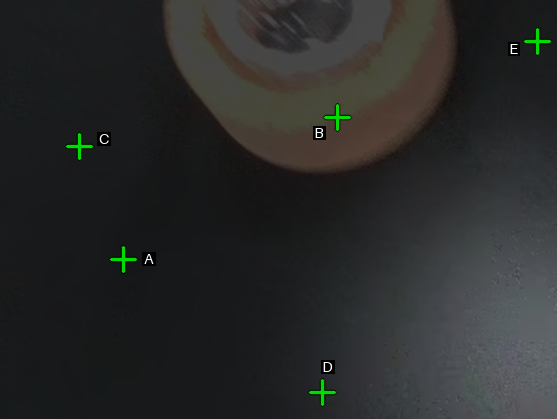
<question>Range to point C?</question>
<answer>The camera is 13.3 inches from point C.</answer>
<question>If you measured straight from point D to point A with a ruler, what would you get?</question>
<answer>Around 3.0 inches, point to point.</answer>
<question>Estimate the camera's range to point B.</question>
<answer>The depth is 11.2 inches.</answer>
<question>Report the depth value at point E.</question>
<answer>Somewhere near 12.2 inches.</answer>
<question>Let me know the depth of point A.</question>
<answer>12.7 inches, roughly.</answer>
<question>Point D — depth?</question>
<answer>Somewhere near 11.5 inches.</answer>
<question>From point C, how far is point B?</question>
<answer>roughly 3.8 inches</answer>
